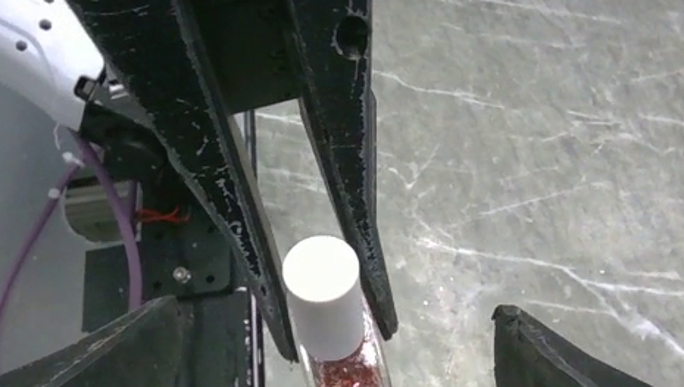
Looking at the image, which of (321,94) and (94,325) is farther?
(94,325)

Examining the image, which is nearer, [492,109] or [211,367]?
[211,367]

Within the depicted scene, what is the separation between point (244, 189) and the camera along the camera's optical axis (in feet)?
0.502

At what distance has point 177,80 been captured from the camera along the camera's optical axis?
0.457 ft

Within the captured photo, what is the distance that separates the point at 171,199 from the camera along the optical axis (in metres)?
0.478

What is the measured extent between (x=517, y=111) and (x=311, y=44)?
1.313ft

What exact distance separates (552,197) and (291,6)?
38.0 centimetres

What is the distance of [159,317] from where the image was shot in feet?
0.444

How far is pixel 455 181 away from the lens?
1.608 ft

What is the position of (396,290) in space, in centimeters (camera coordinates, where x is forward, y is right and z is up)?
(45.5, 3.9, -7.0)

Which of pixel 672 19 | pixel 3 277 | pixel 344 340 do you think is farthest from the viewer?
pixel 672 19

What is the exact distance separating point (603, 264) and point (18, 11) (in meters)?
0.402

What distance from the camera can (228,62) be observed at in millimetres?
174

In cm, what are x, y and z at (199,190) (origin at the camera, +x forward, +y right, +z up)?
(15.1, -3.3, 0.1)

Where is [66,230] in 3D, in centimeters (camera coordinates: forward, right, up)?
(50.4, -21.6, -2.9)

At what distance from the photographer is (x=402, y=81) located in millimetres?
538

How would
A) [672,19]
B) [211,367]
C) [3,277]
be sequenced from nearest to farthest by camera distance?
[211,367]
[3,277]
[672,19]

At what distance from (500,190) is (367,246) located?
34.2 cm

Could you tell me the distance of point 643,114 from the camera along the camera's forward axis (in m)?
0.496

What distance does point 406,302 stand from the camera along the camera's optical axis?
0.450 m

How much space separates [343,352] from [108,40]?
3.30 inches

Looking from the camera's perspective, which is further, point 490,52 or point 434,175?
point 490,52

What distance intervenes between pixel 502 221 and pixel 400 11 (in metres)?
0.219
